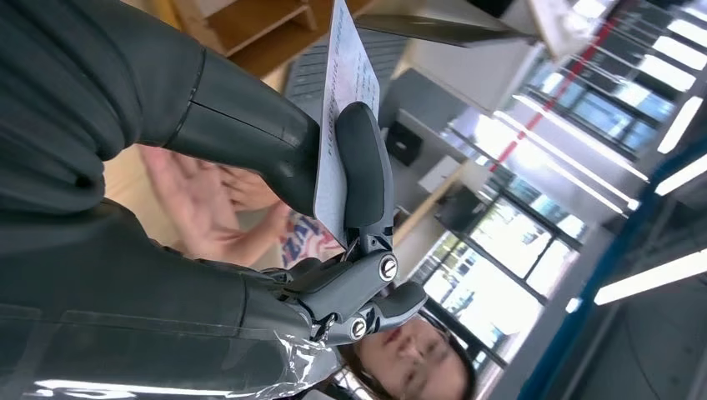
> how far away is the spot at pixel 639,248 from the camera in this shot
No need to be exact. Answer in a sentence.
It's 13 feet away.
> Can you tell how far the spot at pixel 316,27 is from the camera? No need to be exact. Answer in a sentence.
I'd estimate 1 foot.
> What's the depth of the spot at pixel 632,247 in this frame? No need to be exact. Tell me briefly.
13 feet or so.
> Tell which is farther away: the spot at pixel 462,219 or the spot at pixel 435,59. Answer in a sentence.
My answer is the spot at pixel 462,219.
> More than 6 feet between the camera and the spot at pixel 471,170? Write 1 for yes and 0 for no.
1
> Estimate the real-world distance between the spot at pixel 639,248 and the spot at pixel 435,59. No need to be exact. Tell me briefly.
Looks like 15 feet.
> How far does the spot at pixel 316,27 sit from the spot at pixel 462,219? No need to be exact. Tell me briefly.
Close to 9 feet.
